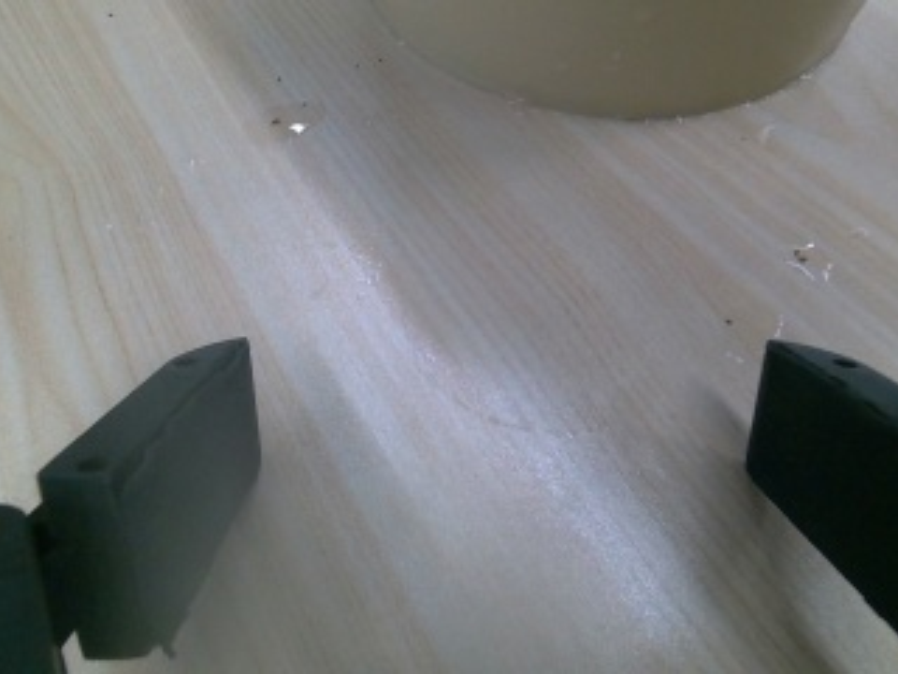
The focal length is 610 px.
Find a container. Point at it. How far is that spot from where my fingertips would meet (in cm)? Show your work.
Where the fingertips would meet: at (495, 383), depth ≈ 11.2 cm
Container: at (613, 46), depth ≈ 12.4 cm
Ahead = object depth - fingertip depth = 12.4 - 11.2 = 1.2 cm
Right of the fingertips ≈ 2.5 cm
Down from the fingertips ≈ -6.8 cm
Total distance = √(ahead² + right² + down²) = √(1.2² + 2.5² + (-6.8)²) = 7.3 cm
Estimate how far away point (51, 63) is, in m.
0.15
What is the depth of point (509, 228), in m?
0.13
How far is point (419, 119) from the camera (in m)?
0.14
